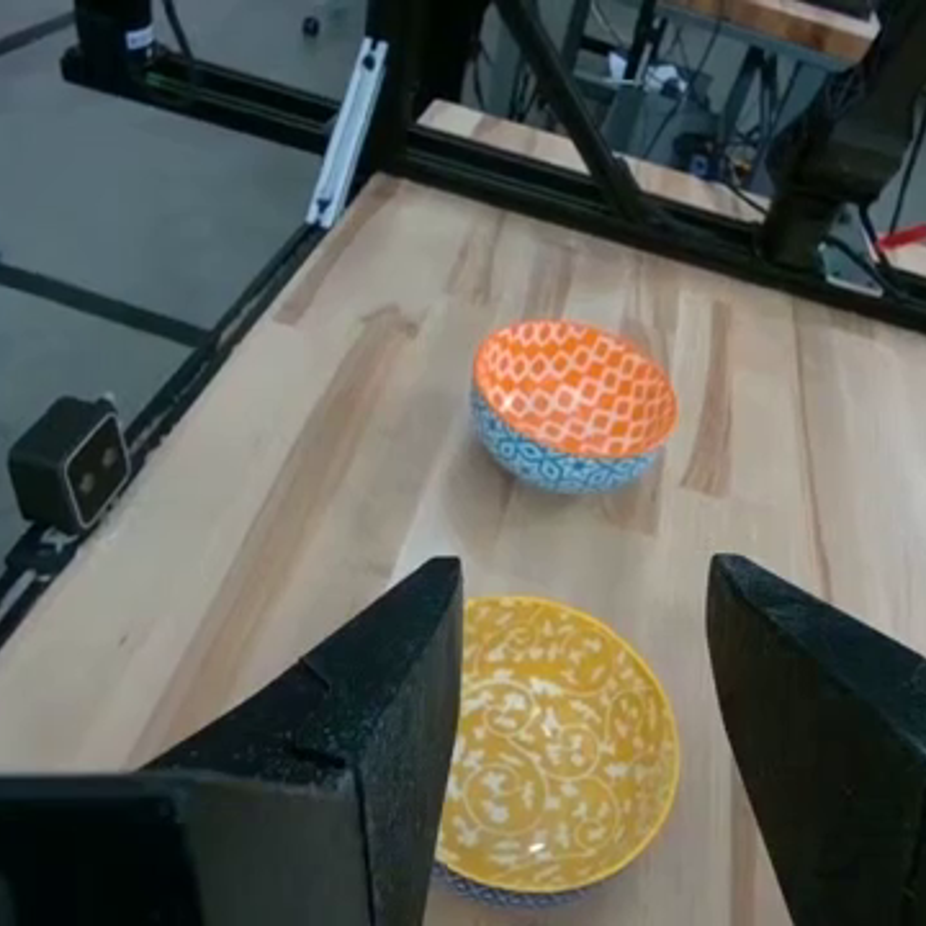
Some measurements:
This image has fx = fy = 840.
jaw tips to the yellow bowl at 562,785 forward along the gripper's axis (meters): 0.189
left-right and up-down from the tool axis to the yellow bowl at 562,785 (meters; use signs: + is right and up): (0.005, -0.198)
